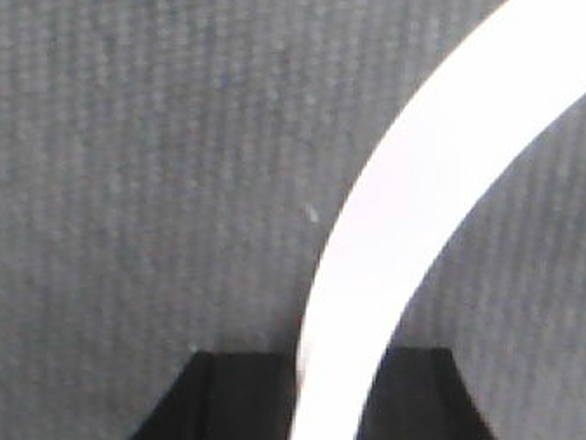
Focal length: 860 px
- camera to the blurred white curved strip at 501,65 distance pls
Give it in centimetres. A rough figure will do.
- The blurred white curved strip at 501,65 sits about 10cm away.
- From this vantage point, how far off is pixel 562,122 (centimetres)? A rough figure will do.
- That's 10cm.
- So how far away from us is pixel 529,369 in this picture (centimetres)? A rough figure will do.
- I'd estimate 11cm.
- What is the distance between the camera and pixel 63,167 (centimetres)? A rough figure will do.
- It's 11cm away.
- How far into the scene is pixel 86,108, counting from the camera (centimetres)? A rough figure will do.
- Approximately 10cm.
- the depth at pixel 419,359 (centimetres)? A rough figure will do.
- Roughly 11cm from the viewpoint.
